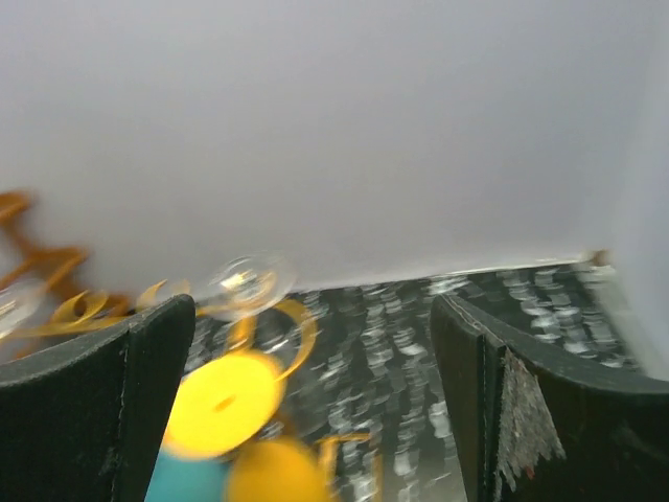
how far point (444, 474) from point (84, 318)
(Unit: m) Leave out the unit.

0.776

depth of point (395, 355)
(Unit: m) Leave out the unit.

0.664

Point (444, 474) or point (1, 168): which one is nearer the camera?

point (444, 474)

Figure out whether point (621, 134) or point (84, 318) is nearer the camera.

point (621, 134)

